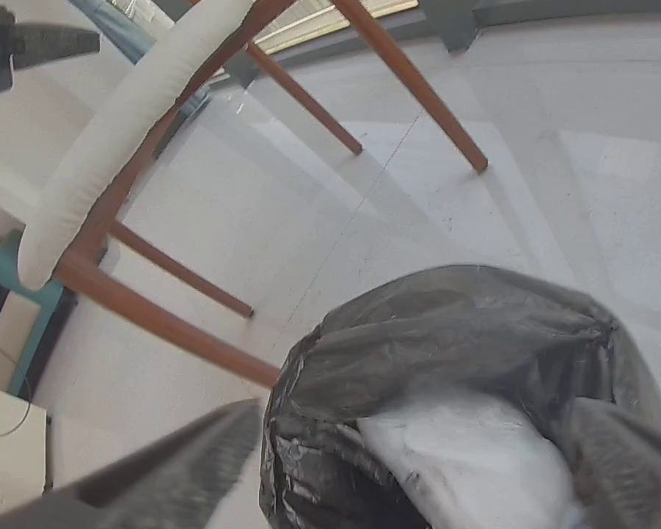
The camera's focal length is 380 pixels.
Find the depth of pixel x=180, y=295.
44.7 inches
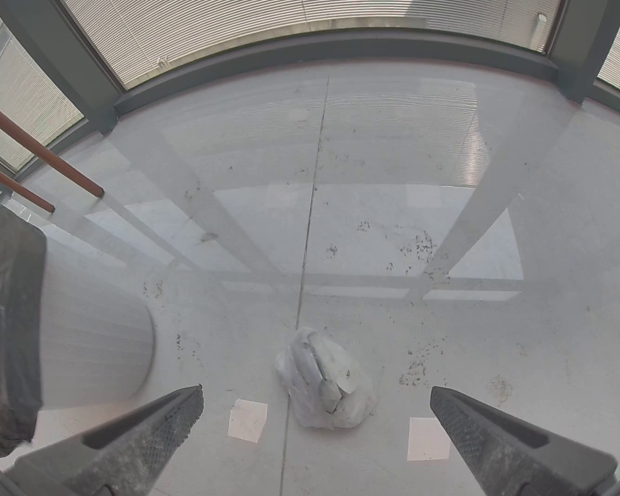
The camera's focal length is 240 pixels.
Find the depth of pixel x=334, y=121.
16.2 inches
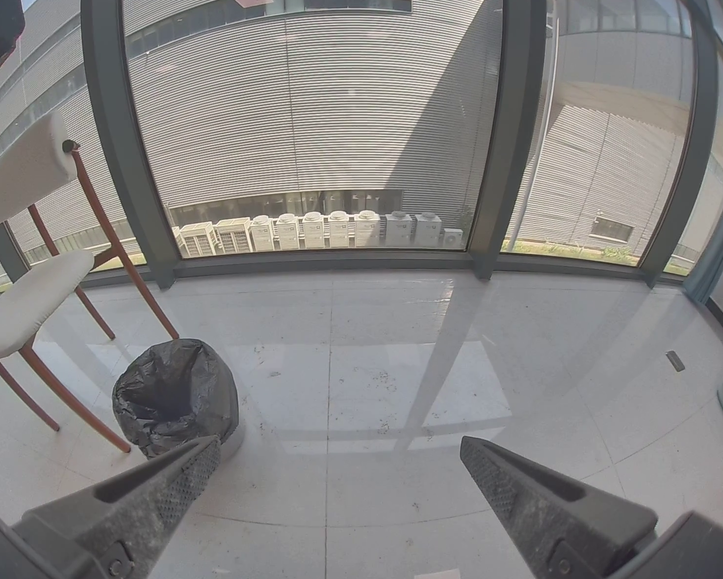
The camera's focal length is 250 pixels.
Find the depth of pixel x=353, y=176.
37.9 inches
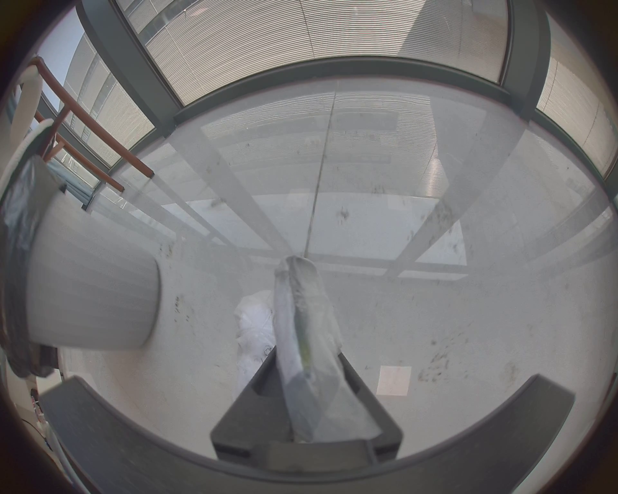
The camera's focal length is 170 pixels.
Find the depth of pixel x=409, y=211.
6.3 inches
